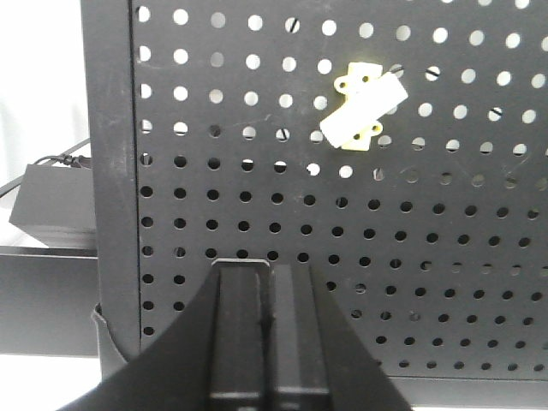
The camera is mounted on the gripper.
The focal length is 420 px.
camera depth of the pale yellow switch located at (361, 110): 0.173 m
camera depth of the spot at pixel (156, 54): 0.180 m
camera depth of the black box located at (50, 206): 0.249 m
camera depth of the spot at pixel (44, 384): 0.296 m
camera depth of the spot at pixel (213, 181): 0.198 m
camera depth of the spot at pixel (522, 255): 0.212 m
